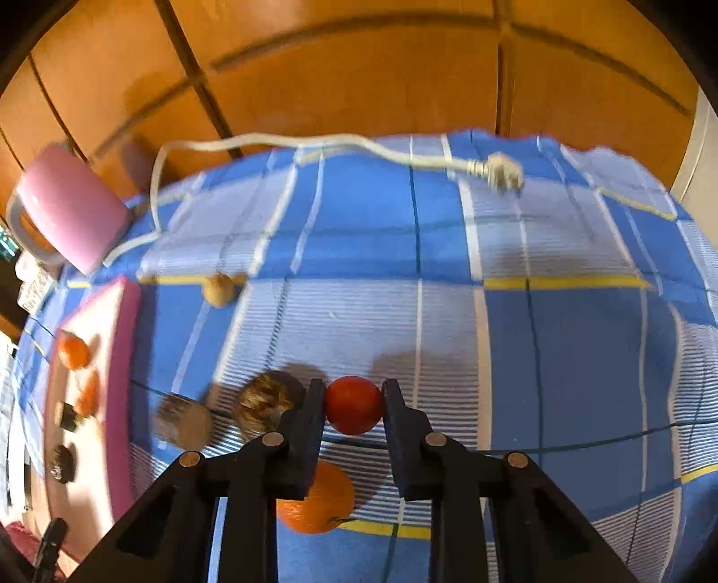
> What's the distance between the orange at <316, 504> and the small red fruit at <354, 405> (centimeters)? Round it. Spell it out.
Five centimetres
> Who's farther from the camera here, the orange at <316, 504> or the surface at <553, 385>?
The surface at <553, 385>
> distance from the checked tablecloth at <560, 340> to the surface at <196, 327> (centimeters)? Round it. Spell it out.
Twenty-seven centimetres
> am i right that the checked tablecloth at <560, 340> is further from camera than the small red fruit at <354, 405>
Yes
